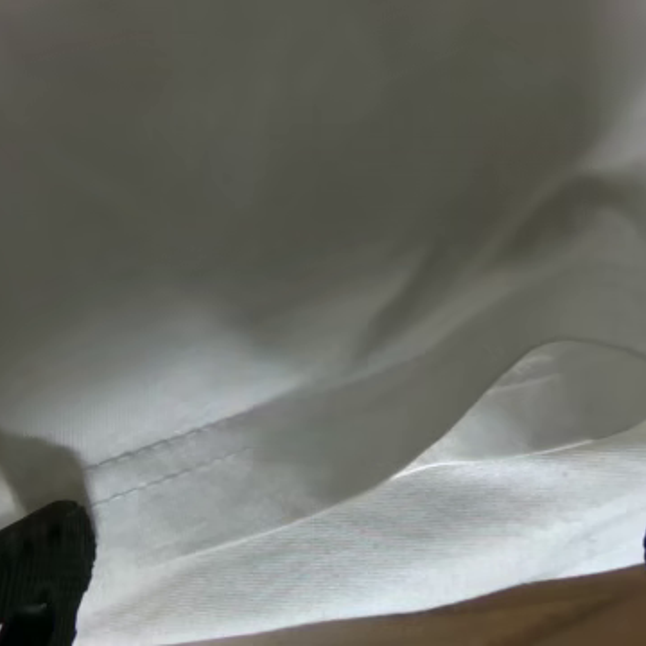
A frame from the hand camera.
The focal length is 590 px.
The horizontal and vertical correction to target the cloth at (x=257, y=261) is 0.019 metres to the left and 0.038 metres up.
